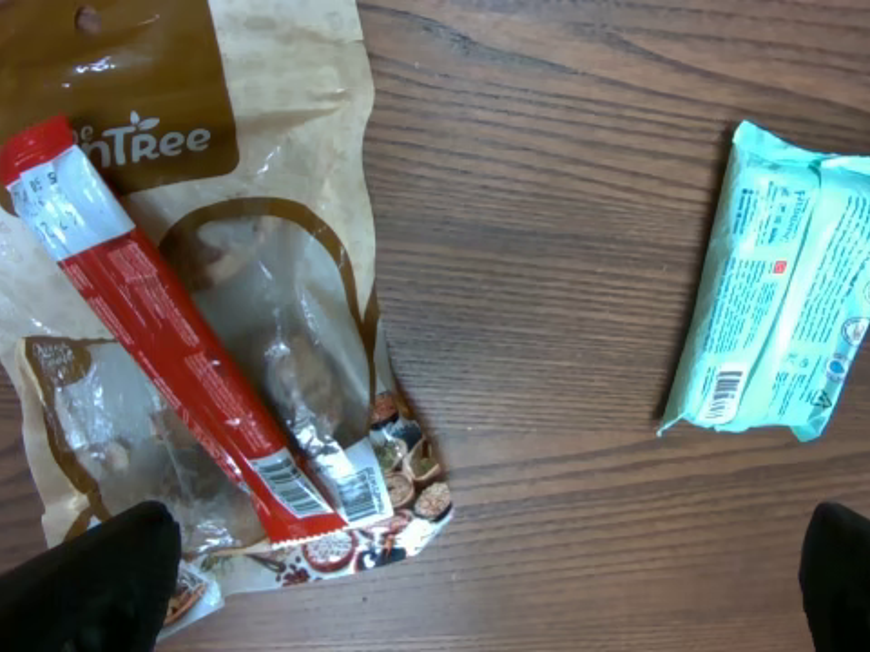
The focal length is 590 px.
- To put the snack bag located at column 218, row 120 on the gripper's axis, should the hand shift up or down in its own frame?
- Shift up.
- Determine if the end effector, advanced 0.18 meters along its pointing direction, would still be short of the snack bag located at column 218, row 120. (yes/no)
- no
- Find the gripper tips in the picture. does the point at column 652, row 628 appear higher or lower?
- In the picture, the point at column 652, row 628 appears lower than the gripper tips.
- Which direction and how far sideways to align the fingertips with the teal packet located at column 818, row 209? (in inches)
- From here, 5.0 inches right.
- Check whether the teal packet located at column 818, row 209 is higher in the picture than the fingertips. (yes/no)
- Yes.
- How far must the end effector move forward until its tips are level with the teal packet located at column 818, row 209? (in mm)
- 145 millimeters in the pointing direction.
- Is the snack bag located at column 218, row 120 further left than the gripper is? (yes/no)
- yes
